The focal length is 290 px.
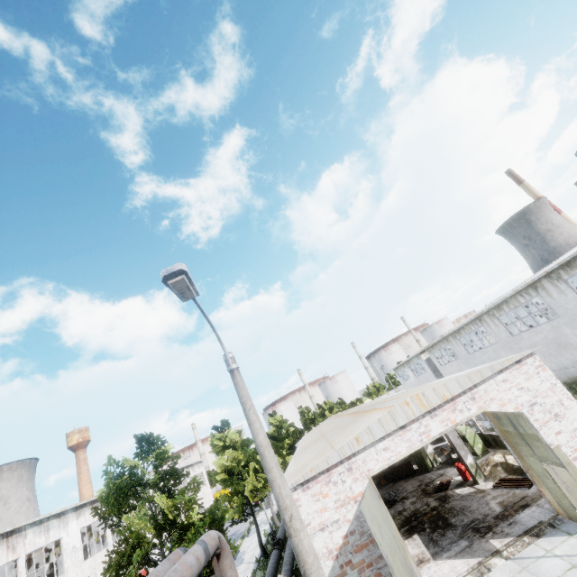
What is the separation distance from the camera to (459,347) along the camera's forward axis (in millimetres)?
35094

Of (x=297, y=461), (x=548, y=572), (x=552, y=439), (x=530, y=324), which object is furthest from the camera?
(x=530, y=324)

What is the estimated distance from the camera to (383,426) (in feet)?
38.9

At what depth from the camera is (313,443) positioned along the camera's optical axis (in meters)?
22.8

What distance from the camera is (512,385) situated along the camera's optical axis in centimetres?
1238

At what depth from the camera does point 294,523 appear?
5.48 m

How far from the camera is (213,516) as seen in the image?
1152cm

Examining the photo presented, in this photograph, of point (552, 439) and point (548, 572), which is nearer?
point (548, 572)

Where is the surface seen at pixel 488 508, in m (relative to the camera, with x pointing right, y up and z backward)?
(9.01, -9.95, -13.02)

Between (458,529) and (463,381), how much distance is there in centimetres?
663

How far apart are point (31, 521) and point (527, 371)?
35542mm

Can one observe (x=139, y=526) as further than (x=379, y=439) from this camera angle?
No

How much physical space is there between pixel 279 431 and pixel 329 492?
42699 millimetres

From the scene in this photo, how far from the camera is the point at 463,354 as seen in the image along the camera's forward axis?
3488cm

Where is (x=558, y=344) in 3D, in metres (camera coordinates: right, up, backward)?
(21.19, -4.42, -22.64)

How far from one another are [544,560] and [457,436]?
7.44 meters

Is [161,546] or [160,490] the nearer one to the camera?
[161,546]

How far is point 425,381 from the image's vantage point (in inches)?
1908

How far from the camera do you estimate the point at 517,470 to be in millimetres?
14836

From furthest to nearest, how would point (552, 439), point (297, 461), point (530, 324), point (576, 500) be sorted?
point (530, 324), point (297, 461), point (552, 439), point (576, 500)

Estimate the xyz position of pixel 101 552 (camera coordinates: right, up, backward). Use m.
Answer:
(-18.11, -25.52, -27.92)

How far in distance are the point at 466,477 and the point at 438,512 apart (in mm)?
3058

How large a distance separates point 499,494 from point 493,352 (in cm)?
1997
